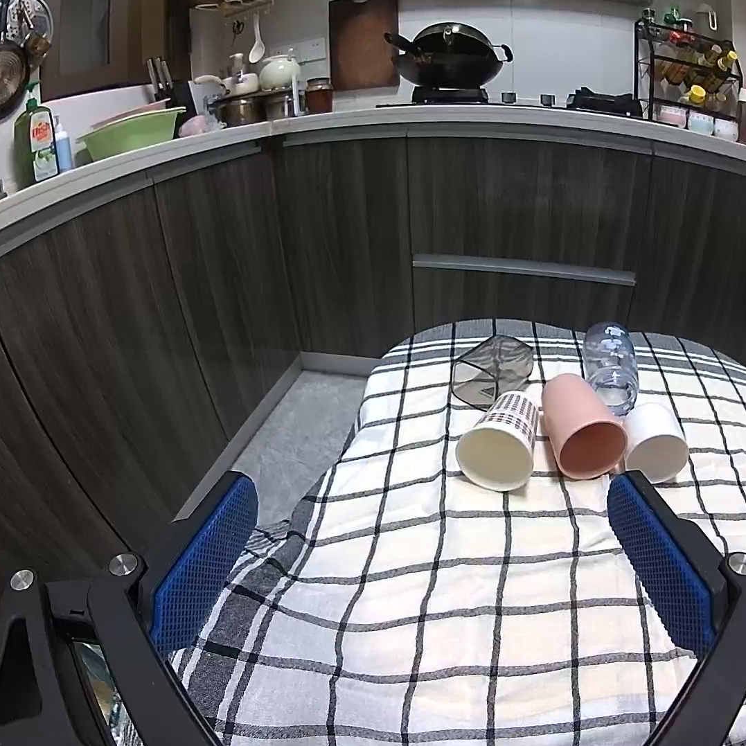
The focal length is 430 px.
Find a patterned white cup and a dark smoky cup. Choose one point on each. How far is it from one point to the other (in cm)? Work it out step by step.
Patterned white cup: at (500, 445), depth ≈ 37.6 cm
Dark smoky cup: at (493, 369), depth ≈ 49.0 cm
Offset across the image ≈ 6.5 cm
Depth offset = 49.0 - 37.6 = 11.4 cm
Straight-line distance = √(offset across the image² + depth offset²) = √(6.5² + 11.4²) = 13.1 cm
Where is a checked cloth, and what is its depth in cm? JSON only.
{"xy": [472, 611], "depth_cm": 28.6}
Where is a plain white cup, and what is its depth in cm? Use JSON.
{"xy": [656, 442], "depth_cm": 36.4}
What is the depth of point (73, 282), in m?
0.499
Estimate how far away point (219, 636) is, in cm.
24.8
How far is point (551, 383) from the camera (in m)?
0.463
